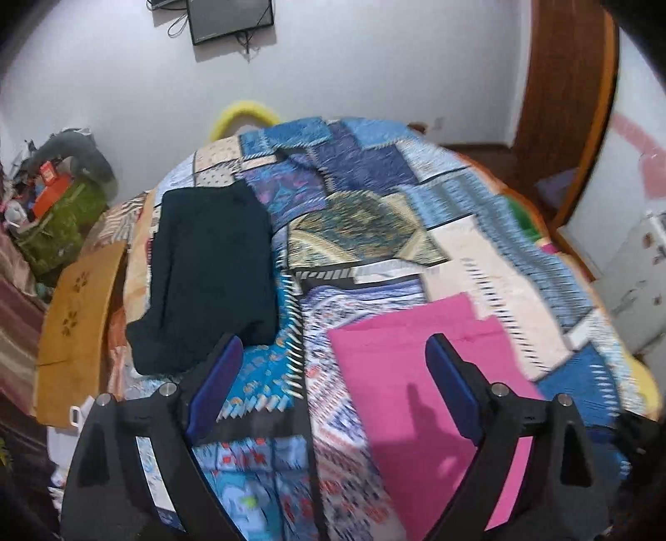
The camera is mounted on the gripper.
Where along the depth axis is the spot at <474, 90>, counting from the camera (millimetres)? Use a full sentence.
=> The distance between the lens and the spot at <474, 90> is 1318mm.
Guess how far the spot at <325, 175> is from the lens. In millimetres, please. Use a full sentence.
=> Along the camera's viewing axis, the spot at <325, 175> is 539mm out.
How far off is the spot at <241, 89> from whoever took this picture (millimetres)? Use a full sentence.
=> As far as I can tell, the spot at <241, 89> is 1010mm from the camera.
